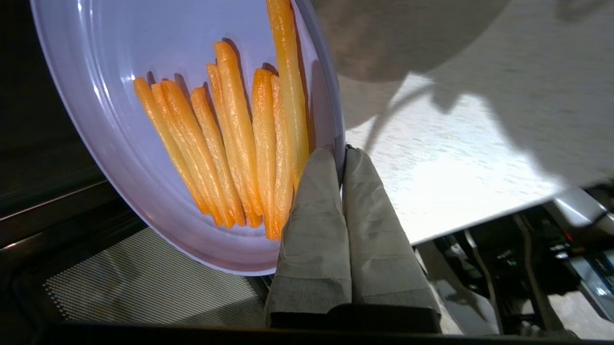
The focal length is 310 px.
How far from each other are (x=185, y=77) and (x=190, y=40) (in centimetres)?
2.2

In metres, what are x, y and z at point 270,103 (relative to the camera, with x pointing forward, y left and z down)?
(0.138, 0.017, -0.032)

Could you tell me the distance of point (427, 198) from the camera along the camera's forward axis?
0.249 metres

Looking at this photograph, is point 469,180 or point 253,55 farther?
point 469,180

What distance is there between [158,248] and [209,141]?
0.208 meters

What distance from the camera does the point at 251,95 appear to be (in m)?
0.149

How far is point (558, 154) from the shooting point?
0.603ft

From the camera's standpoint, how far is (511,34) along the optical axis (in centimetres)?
17.4

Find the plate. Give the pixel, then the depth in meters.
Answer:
(95, 105), 0.191 meters

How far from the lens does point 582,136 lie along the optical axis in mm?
174

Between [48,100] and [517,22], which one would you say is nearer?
[517,22]

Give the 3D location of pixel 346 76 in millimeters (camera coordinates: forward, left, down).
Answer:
(247, -31, -78)

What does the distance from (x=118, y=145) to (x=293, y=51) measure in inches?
5.87

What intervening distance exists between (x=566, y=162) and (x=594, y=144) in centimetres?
1.6

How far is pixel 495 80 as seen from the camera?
18.8 centimetres

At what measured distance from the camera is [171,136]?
17.6cm

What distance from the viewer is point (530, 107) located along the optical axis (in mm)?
182

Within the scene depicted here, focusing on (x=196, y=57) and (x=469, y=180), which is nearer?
(x=196, y=57)
